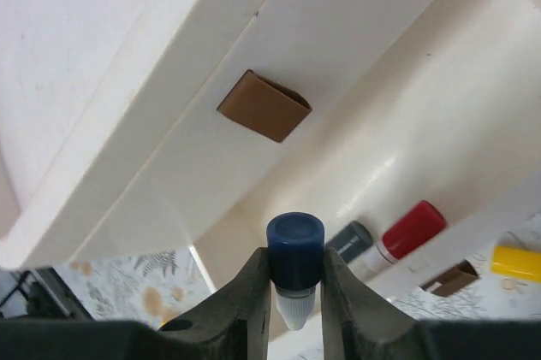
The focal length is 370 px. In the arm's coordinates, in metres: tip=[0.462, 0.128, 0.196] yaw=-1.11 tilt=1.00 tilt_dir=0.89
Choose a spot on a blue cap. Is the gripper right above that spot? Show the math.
Blue cap: pixel (296, 231)
Going straight down, the gripper lands at: (380, 239)
Offset right in the image ≈ 0.013 m (measured in the arm's xy plane; from this camera angle, the point appears left of the landing spot)
Offset up in the image ≈ 0.010 m
Image right, in the arm's axes = (cos(yaw), sin(yaw)) = (cos(-1.11), sin(-1.11)) = (0.445, -0.896)
Image up, in the arm's axes = (-sin(yaw), cos(yaw)) = (0.896, 0.445)
Move = offset right × image right + offset up × image up = 0.013 × (0.445, -0.896) + 0.010 × (0.896, 0.445) = (0.015, -0.007) m
Target = tip + move = (0.462, 0.128) + (0.015, -0.007) = (0.477, 0.121) m
Length of the move = √(0.015² + (-0.007)²) = 0.017 m
Lined up (within 0.02 m)? 0.017 < 0.02, so yes
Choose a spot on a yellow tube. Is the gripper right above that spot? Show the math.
Yellow tube: pixel (528, 265)
Going straight down, the gripper lands at: (380, 239)
Offset right in the image ≈ 0.076 m
Offset up in the image ≈ -0.021 m
Image right, in the arm's axes = (cos(yaw), sin(yaw)) = (cos(-1.11), sin(-1.11)) = (0.445, -0.896)
Image up, in the arm's axes = (-sin(yaw), cos(yaw)) = (0.896, 0.445)
Move = offset right × image right + offset up × image up = 0.076 × (0.445, -0.896) + (-0.021) × (0.896, 0.445) = (0.015, -0.077) m
Target = tip + move = (0.462, 0.128) + (0.015, -0.077) = (0.477, 0.051) m
Length of the move = √(0.015² + (-0.077)²) = 0.078 m
Lined up (within 0.02 m)? 0.078 ≥ 0.02, so no
